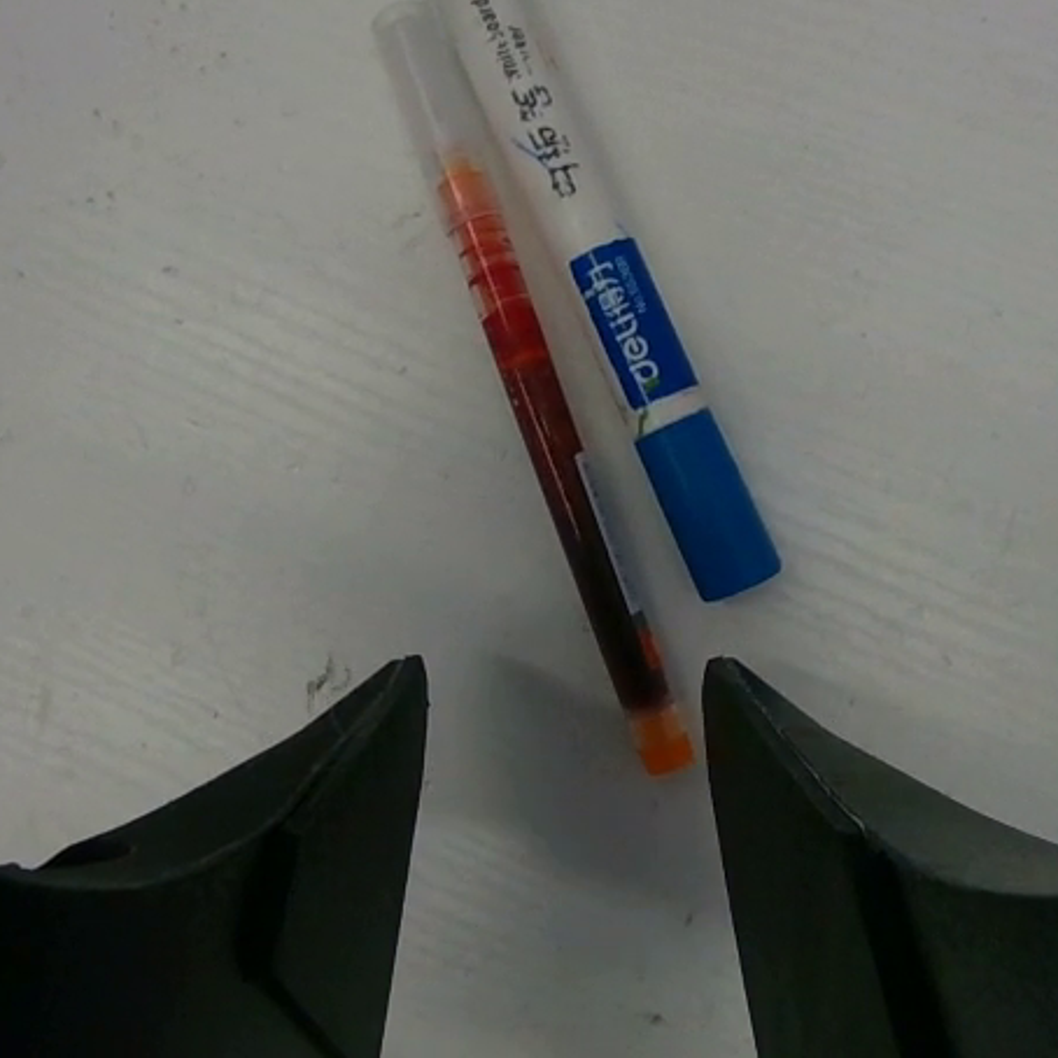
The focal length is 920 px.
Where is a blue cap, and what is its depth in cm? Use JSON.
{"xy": [704, 499], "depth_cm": 15.5}
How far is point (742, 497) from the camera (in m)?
0.156
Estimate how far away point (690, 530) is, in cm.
15.7
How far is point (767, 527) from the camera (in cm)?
16.7
